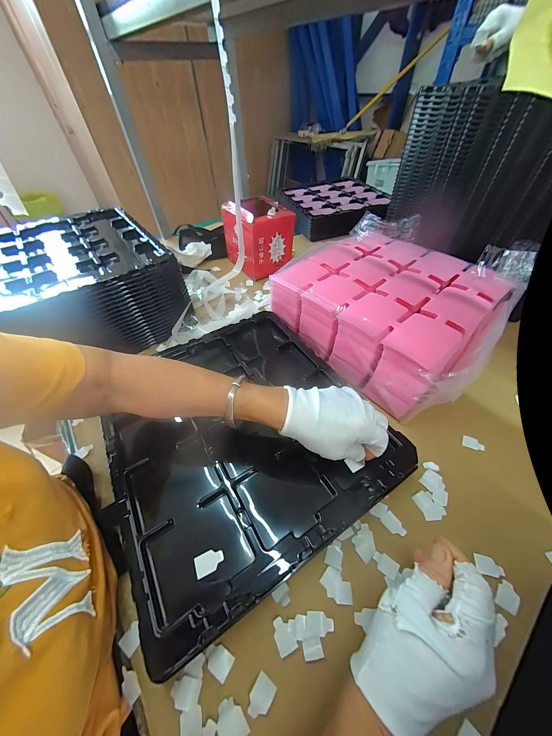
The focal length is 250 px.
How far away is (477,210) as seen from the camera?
1.498 ft

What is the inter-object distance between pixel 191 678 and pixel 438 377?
38.9cm

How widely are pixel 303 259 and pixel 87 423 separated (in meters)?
0.481

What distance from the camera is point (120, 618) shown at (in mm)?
254

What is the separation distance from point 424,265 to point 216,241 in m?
0.632

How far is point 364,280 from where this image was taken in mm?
434

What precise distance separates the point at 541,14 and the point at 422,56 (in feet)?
6.683

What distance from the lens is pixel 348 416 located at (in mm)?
256

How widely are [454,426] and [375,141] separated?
7.090 ft

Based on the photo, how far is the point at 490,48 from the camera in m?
0.491

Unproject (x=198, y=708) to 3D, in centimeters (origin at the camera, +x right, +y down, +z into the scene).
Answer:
(-6.6, 29.1, 21.4)

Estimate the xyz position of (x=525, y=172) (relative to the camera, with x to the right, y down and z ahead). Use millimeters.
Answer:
(386, -302, 387)

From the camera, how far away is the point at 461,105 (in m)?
0.411

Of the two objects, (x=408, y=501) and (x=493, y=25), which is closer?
(x=408, y=501)

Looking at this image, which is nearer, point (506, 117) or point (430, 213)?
point (506, 117)

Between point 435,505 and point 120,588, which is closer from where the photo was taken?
point 120,588

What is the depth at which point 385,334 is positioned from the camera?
1.148 feet

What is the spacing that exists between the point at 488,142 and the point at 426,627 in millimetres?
642

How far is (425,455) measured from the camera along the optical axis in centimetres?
34.9

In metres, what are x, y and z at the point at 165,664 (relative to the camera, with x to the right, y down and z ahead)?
(-0.089, 0.239, 0.202)

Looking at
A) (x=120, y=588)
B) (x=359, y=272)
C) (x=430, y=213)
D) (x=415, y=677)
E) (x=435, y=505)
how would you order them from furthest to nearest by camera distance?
(x=430, y=213) → (x=359, y=272) → (x=435, y=505) → (x=120, y=588) → (x=415, y=677)

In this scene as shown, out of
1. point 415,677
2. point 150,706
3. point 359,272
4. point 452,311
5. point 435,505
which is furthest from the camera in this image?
point 359,272

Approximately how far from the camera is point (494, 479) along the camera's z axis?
32.4 centimetres
